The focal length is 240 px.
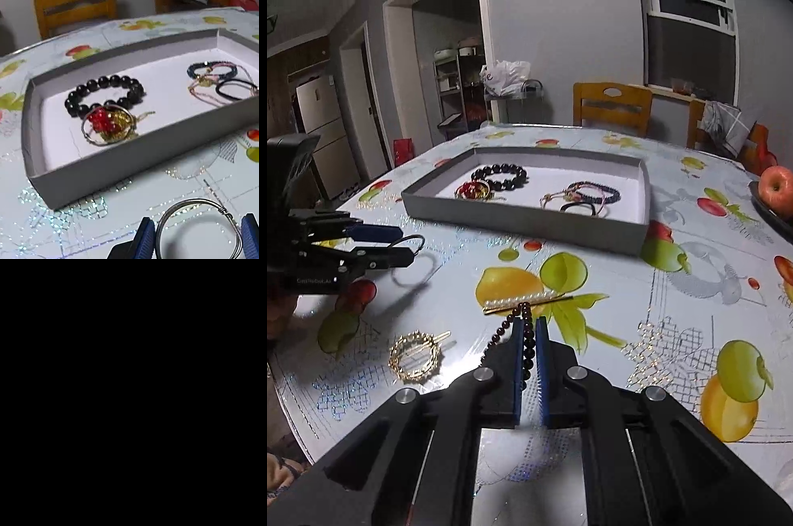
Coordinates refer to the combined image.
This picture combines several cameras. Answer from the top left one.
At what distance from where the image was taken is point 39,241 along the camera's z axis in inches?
6.08

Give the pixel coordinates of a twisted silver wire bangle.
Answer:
[199,241]

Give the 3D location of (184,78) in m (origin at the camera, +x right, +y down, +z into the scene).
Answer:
(0.067, -0.065, 0.294)

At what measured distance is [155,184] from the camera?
0.576 feet

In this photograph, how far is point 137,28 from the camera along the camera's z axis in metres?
0.537

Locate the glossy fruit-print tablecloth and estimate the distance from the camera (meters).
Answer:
[4,237], 0.162 meters

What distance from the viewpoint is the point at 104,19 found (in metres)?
1.162

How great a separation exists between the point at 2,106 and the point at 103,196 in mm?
262

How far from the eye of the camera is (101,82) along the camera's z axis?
0.300 m

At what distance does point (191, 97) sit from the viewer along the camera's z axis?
25.8 centimetres

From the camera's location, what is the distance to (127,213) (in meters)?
0.160

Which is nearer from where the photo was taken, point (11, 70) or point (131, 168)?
point (131, 168)

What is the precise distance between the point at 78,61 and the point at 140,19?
0.366m

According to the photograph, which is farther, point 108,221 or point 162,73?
point 162,73

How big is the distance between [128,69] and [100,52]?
0.160 ft

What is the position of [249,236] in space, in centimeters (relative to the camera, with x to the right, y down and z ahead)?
(5.0, 4.6, 8.7)

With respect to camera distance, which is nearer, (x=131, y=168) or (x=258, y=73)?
(x=131, y=168)

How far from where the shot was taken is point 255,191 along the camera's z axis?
15.2 centimetres

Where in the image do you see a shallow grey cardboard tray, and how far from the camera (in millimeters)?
[105, 175], 172 millimeters

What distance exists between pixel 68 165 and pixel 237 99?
0.598 feet
